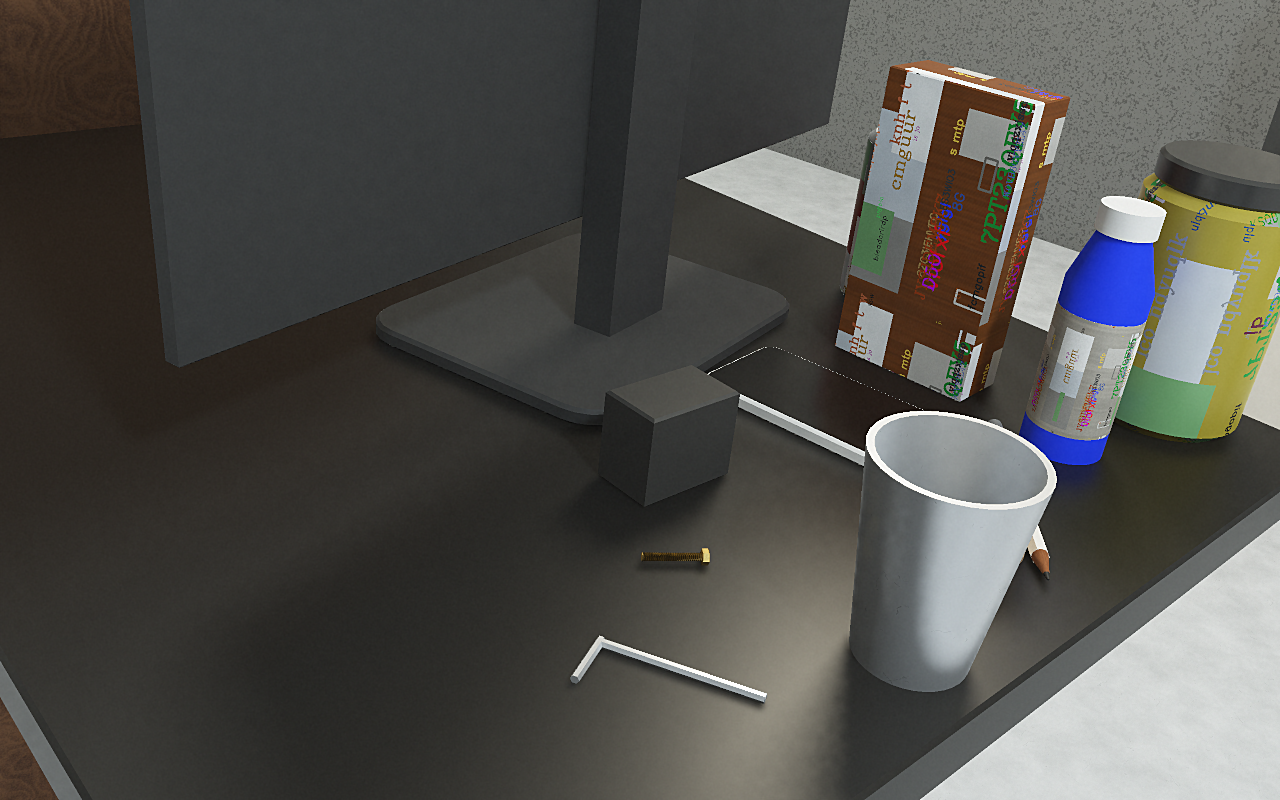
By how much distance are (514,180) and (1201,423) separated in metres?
0.387

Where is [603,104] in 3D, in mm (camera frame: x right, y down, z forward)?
(-19, -154, 614)

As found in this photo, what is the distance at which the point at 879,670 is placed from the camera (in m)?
0.444

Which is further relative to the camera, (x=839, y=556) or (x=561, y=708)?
(x=839, y=556)

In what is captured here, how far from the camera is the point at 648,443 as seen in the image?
51.8 centimetres

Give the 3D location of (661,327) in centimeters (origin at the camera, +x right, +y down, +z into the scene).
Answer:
(1.3, -4.2, 68.5)

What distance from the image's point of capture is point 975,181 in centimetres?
61.5

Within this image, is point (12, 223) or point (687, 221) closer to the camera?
point (12, 223)

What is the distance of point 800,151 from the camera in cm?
354.0

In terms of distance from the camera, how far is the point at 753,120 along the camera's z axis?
782mm

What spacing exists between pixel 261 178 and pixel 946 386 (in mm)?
388

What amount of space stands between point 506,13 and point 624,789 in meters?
0.347

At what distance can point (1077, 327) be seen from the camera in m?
0.580

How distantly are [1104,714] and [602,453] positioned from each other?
3.831ft

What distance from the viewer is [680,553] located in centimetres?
49.7

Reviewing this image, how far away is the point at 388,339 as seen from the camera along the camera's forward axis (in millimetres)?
648

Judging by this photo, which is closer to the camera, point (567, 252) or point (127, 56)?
point (567, 252)
